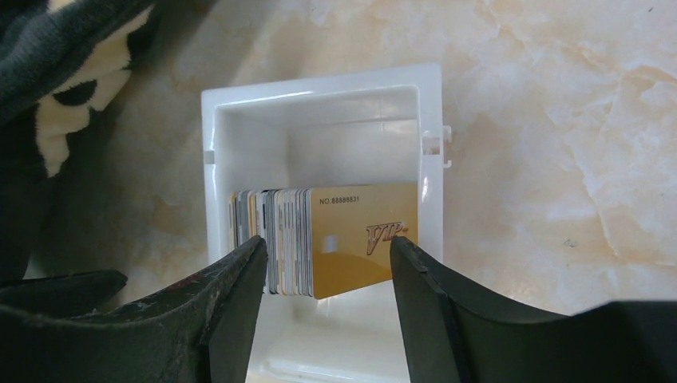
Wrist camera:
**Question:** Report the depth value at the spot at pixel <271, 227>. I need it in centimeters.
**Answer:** 17.4

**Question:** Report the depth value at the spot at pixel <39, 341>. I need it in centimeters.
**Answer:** 3.7

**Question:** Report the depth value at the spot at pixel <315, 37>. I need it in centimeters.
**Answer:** 23.8

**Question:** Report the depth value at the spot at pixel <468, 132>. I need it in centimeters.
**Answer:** 21.1

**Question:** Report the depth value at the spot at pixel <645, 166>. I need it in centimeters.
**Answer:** 18.4

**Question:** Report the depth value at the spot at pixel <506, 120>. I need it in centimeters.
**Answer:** 20.4

